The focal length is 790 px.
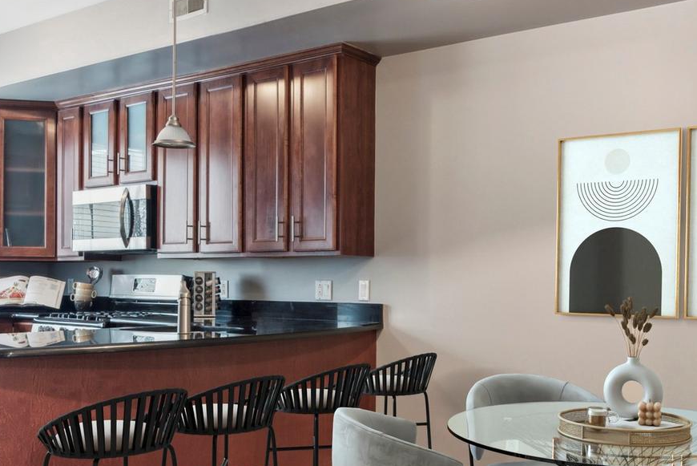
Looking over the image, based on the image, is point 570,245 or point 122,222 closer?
point 570,245

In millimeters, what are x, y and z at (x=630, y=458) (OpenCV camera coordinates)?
(754, 601, 2034)

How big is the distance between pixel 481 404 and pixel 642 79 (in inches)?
67.0

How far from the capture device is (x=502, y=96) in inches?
162

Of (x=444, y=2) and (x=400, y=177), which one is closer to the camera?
(x=444, y=2)

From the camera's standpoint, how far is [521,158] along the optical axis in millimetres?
4032

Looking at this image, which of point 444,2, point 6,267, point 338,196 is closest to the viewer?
point 444,2

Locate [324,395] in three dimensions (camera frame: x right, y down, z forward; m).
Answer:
(-0.10, 0.73, 3.51)

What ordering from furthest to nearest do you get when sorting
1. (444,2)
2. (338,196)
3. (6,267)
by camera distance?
(6,267)
(338,196)
(444,2)

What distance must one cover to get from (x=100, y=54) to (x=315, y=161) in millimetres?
1531

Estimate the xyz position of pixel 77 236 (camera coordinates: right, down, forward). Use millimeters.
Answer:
(-1904, 35, 5745)

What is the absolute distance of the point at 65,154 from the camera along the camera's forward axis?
5927 millimetres

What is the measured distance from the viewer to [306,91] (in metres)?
4.49

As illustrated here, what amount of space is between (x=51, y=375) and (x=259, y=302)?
222cm

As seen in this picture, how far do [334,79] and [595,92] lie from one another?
55.0 inches

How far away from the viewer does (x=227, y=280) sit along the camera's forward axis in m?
5.33

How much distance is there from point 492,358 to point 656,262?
978 millimetres

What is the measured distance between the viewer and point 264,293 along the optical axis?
5.12 m

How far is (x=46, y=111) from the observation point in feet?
19.8

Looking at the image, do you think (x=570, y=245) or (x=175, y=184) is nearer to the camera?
(x=570, y=245)

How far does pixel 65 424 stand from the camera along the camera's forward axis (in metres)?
2.56

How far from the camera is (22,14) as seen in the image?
5.20m

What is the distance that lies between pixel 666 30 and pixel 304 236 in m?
2.11
